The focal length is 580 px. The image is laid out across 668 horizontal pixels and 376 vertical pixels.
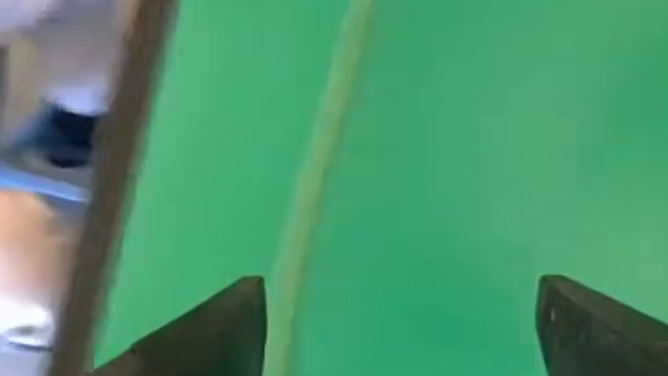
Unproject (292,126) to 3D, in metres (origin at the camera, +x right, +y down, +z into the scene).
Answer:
(-0.019, -0.028, 0.269)

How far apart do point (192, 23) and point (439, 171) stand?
143mm

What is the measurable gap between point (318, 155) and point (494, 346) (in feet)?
0.372

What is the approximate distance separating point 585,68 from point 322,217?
0.432 ft

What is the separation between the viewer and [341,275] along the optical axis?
253 millimetres

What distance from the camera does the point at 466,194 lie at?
24.8 centimetres

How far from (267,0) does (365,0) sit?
4.8 cm

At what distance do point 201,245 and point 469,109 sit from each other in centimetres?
13.7

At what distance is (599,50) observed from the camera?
0.808 ft

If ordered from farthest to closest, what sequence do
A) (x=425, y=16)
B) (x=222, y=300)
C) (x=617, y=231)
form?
(x=425, y=16) > (x=617, y=231) > (x=222, y=300)

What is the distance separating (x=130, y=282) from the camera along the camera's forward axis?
0.897ft

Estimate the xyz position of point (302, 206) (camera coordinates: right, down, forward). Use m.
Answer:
(-0.014, 0.009, 0.262)

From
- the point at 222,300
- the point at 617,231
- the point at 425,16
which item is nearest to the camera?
the point at 222,300

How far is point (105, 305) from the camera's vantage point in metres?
0.274

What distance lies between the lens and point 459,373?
236 mm

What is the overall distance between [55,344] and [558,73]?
0.266 m

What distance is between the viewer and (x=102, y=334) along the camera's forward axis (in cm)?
27.2

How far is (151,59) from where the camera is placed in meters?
0.292

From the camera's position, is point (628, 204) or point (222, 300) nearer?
point (222, 300)

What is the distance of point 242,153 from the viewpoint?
0.272 metres

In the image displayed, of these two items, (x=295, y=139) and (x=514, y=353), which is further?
(x=295, y=139)

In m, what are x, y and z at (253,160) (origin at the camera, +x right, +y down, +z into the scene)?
(-0.038, -0.013, 0.271)

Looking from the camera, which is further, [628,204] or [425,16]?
[425,16]
